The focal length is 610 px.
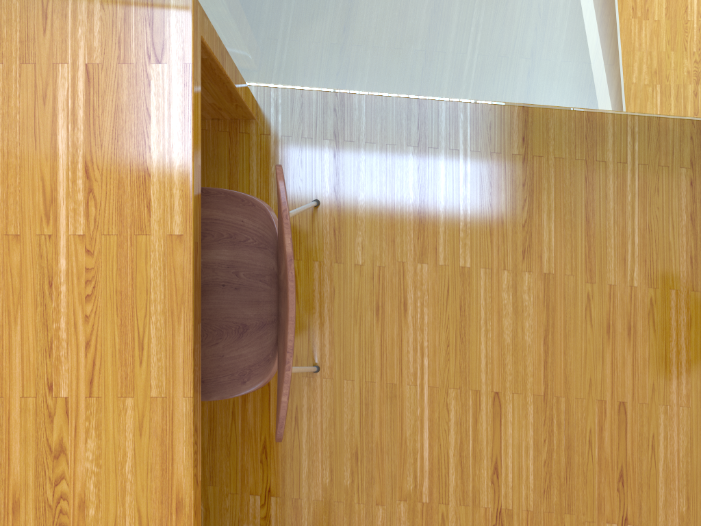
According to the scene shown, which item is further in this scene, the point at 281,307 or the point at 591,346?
the point at 591,346

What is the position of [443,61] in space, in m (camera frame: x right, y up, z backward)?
(0.19, 0.41, -1.22)

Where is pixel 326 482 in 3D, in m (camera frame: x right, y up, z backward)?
(-0.06, -0.54, -1.50)

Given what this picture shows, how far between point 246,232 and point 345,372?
0.53 metres

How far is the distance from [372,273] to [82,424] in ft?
2.57

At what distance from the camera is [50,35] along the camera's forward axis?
901mm

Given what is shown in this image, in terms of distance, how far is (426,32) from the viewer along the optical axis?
1081 mm

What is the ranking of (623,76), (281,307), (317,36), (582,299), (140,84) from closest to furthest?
(140,84) → (281,307) → (317,36) → (623,76) → (582,299)

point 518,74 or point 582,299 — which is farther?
point 582,299

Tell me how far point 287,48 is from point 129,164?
18.7 inches

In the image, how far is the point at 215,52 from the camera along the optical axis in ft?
3.43

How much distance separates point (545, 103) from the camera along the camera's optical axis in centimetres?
147

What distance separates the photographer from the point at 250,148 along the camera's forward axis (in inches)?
59.2

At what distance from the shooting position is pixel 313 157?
1.50m

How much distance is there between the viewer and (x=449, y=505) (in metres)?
1.50

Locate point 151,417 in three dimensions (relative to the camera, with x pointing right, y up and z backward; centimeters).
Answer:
(-29, -23, -90)

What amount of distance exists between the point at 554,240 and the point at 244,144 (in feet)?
2.65

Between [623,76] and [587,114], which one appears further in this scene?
[587,114]

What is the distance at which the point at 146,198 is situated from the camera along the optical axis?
900 millimetres

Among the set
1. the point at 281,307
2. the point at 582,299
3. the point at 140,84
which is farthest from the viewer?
the point at 582,299

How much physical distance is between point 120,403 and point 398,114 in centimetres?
96

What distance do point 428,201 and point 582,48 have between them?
1.71 feet

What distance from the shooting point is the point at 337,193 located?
4.94 ft
